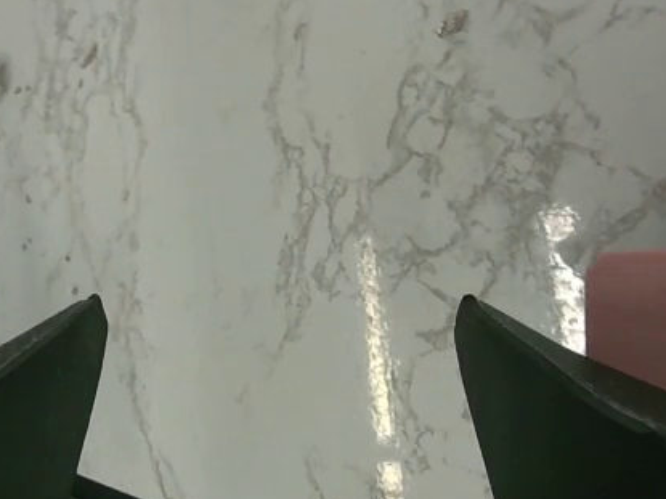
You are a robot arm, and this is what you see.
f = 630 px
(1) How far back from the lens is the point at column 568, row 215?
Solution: That's 211 mm.
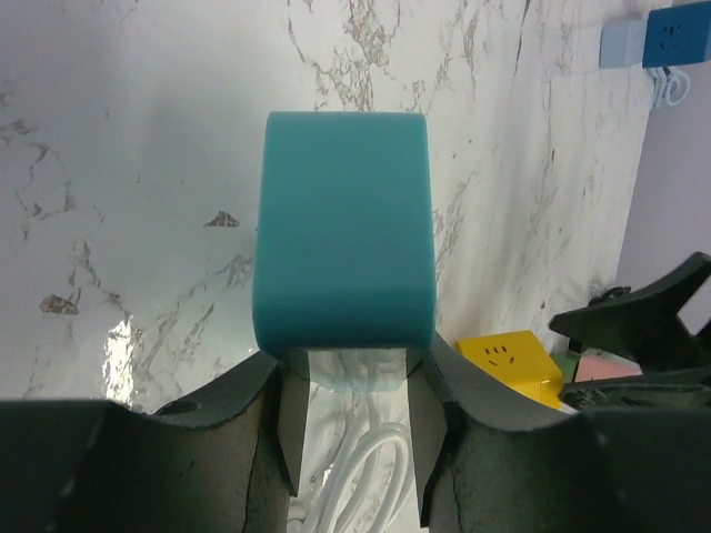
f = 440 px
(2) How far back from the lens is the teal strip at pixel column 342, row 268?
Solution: That's 86 mm.
